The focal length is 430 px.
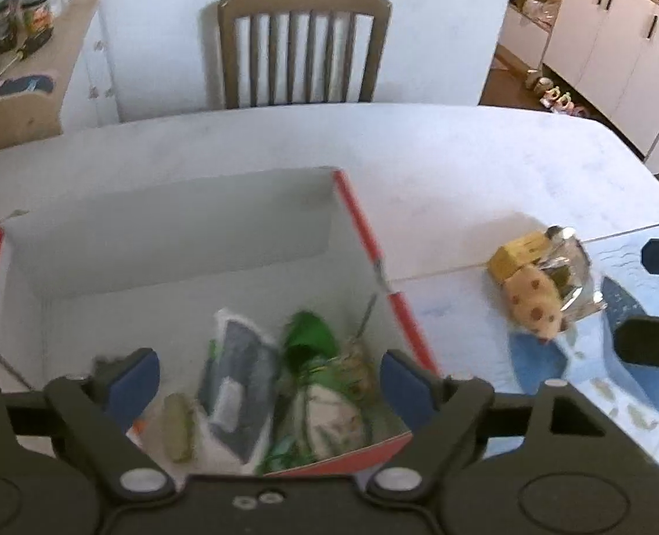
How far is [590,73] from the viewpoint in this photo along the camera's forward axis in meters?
2.000

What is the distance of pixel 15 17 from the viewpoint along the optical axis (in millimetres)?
589

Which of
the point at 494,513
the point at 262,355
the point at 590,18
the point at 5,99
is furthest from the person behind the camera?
the point at 590,18

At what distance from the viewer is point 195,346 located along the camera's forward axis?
33.7cm

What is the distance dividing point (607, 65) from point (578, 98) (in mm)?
356

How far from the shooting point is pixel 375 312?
0.300 meters

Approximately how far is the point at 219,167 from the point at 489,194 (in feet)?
1.083

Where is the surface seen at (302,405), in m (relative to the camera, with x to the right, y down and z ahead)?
(-0.016, 0.088, 0.267)

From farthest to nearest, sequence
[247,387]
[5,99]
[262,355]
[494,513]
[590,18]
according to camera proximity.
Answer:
[590,18], [5,99], [262,355], [247,387], [494,513]

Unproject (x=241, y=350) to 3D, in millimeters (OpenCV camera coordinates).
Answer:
(-58, 56, 281)

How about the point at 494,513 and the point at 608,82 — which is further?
the point at 608,82

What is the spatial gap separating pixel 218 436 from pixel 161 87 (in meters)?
1.122

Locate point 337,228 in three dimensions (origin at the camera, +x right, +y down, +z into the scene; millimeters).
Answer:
(6, -32, 355)

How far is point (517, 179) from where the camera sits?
0.543m

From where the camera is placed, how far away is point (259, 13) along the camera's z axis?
0.904m

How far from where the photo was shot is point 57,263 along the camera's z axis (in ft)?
1.002

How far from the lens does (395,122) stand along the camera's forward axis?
57.7 centimetres

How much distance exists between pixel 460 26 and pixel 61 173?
1.281 m

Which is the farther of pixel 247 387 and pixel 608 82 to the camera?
pixel 608 82

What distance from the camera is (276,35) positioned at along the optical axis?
0.988 m

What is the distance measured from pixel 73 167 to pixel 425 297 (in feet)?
1.410

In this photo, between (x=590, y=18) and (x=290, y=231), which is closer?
(x=290, y=231)

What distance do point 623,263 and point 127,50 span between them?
3.893 feet
